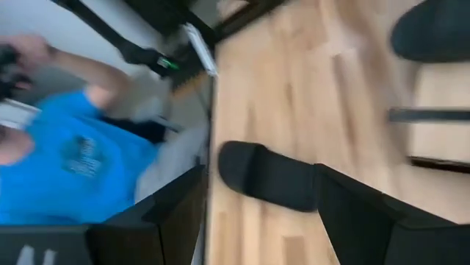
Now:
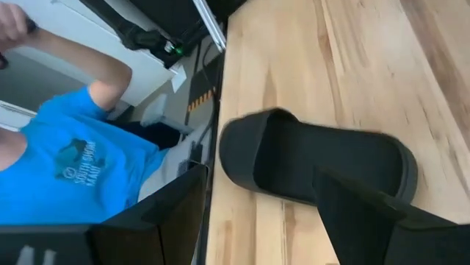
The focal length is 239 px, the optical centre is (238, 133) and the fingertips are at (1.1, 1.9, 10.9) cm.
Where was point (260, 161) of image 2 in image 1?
[246, 177]
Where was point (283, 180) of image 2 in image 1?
[259, 188]
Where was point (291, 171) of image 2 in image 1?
[264, 183]
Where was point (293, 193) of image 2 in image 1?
[265, 197]
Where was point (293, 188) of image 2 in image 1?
[265, 194]
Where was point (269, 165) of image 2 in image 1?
[251, 178]
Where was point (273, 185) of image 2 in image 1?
[253, 191]
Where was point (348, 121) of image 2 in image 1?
[301, 152]
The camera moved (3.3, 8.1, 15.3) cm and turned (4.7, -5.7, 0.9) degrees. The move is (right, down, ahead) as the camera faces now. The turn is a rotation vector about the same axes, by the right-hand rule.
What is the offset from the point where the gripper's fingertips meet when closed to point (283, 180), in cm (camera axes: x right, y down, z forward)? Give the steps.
Match in image 1: (259, 188)
Lens distortion: small
With the camera's turn undone = (259, 188) rotated by (-4.7, 5.7, -0.9) degrees = (285, 210)
Shift in y = 210 - 180 = 30 px
Pixels from centre = 210 - 133 = 77 px
Depth = (focal length · move down - pixels from centre · move ahead) / shift = (239 · 8.1 - 77 · 15.3) / 30 = (1935.9 - 1178.1) / 30 = 757.8 / 30 = 25.3 cm
Right of the camera = (x - centre x) · depth / focal length = (283 - 238) · 25.3 / 239 = 4.8 cm
Down from the camera = (y - centre y) · depth / focal length = (180 - 133) · 25.3 / 239 = 5.0 cm
From the fingertips = (right, down, depth) - fingertips = (4.8, 5.0, 25.3) - (1.1, 1.9, 10.9) = (3.7, 3.1, 14.4) cm
Would the fingertips close on that exact spot? no
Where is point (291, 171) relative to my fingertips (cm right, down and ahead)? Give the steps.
Match in image 1: (264, 183)
Lens distortion: small
With the camera's turn undone = (264, 183) rotated by (-4.7, 5.7, -0.9) degrees = (290, 204)
Shift in y = 204 - 171 = 33 px
Pixels from centre = 204 - 133 = 71 px
Depth = (focal length · move down - pixels from centre · move ahead) / shift = (239 · 8.1 - 71 · 15.3) / 33 = (1935.9 - 1086.3) / 33 = 849.6 / 33 = 25.7 cm
Right of the camera = (x - centre x) · depth / focal length = (291 - 238) · 25.7 / 239 = 5.7 cm
Down from the camera = (y - centre y) · depth / focal length = (171 - 133) · 25.7 / 239 = 4.1 cm
From the fingertips = (right, down, depth) - fingertips = (5.7, 4.1, 25.7) - (1.1, 1.9, 10.9) = (4.6, 2.2, 14.8) cm
Would the fingertips close on that exact spot? no
